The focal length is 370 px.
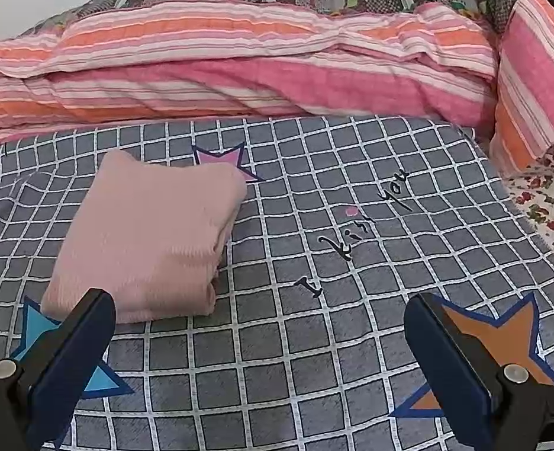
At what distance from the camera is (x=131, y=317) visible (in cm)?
31.6

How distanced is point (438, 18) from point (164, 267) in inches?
23.43

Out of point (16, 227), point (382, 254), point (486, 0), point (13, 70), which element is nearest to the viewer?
point (382, 254)

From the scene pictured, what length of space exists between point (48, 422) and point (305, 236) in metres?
0.36

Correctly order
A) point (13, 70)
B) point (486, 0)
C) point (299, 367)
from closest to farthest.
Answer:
point (299, 367), point (486, 0), point (13, 70)

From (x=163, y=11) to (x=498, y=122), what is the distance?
61.8cm

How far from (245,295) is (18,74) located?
2.096ft

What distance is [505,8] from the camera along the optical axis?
17.44 inches

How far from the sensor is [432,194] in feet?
1.56

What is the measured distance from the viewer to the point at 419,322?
0.11 m

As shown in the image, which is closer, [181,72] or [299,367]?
[299,367]

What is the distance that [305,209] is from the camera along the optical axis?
0.46 m

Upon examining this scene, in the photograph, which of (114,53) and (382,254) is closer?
(382,254)

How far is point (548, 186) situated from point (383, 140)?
29.3 centimetres

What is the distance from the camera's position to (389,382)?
0.29m

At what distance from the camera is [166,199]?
0.41 meters

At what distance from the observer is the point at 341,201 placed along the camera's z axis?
46.9 centimetres

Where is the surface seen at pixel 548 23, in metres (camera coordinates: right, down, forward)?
(0.440, -0.304, 0.392)

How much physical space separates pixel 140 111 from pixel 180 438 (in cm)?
53.1

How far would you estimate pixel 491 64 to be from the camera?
50.9cm

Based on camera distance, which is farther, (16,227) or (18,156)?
(18,156)

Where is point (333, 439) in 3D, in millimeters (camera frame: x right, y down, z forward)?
(48, 178, 264)

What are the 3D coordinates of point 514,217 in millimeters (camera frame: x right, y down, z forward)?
(328, -4, 427)
